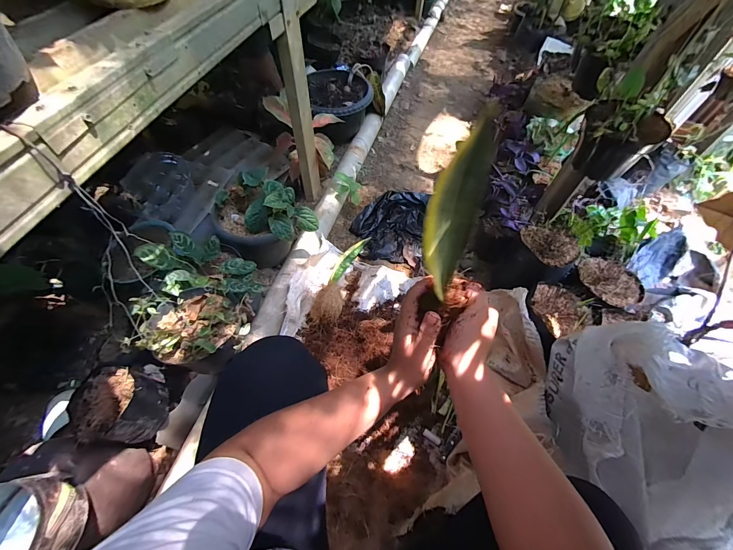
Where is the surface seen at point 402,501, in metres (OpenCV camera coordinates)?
(0.083, 0.516, 0.722)

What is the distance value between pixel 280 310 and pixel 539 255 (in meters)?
0.789

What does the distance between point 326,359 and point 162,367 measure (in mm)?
416

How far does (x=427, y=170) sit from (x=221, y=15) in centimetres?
108.8

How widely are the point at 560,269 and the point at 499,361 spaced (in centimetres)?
34.2

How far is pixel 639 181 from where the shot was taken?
1386 mm

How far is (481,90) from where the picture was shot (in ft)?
6.357

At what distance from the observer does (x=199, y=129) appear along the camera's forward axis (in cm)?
127.2

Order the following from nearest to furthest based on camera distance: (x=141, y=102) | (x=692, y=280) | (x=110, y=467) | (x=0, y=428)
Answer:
(x=141, y=102), (x=110, y=467), (x=0, y=428), (x=692, y=280)

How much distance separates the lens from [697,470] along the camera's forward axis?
489 millimetres

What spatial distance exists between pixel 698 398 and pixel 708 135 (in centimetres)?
160.9

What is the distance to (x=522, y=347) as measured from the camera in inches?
33.83

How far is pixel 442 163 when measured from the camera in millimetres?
1500

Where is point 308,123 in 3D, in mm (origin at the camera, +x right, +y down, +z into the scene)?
(-175, -461, 962)

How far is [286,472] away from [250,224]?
0.670 m

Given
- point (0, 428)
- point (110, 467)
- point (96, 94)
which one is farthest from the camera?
point (0, 428)

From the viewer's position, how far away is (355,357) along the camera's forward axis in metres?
0.903

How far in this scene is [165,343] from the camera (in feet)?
1.862

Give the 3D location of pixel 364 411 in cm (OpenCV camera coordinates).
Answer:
(-0.3, 16.5, 38.2)

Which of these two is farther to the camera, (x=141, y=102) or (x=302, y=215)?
(x=302, y=215)

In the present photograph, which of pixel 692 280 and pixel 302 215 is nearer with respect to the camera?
pixel 302 215

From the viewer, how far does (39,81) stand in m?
0.378
